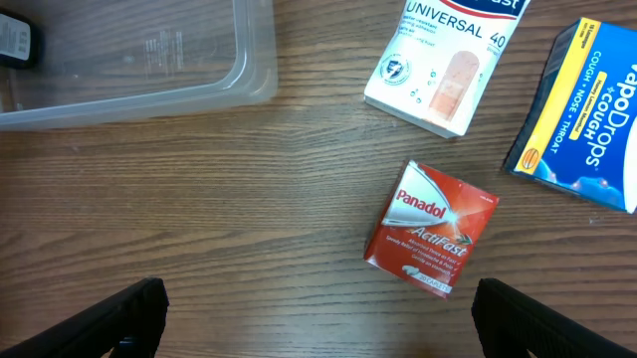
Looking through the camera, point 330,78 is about 278mm away.
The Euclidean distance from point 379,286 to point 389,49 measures 195mm.
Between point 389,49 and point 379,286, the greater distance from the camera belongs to point 379,286.
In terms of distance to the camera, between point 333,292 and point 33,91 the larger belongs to point 33,91.
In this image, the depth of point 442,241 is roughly 240mm.
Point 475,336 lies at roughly 269mm from the camera.
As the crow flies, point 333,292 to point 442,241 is 109mm.
